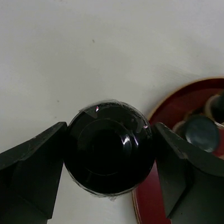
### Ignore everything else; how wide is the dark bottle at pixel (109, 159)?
Probably around 0.050 meters.

